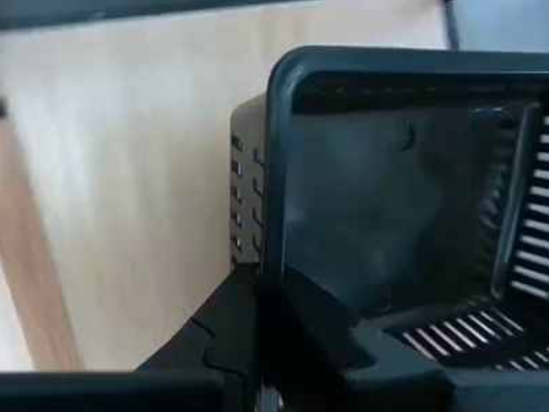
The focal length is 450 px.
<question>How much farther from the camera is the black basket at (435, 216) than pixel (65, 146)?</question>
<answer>~5.9 centimetres</answer>
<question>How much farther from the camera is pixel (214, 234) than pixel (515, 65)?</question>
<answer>~5.5 centimetres</answer>
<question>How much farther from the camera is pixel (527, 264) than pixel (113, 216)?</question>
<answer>~6.6 centimetres</answer>
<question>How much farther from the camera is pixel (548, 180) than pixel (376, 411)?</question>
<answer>~15.2 centimetres</answer>
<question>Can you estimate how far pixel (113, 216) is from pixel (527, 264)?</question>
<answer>~17.8 centimetres</answer>
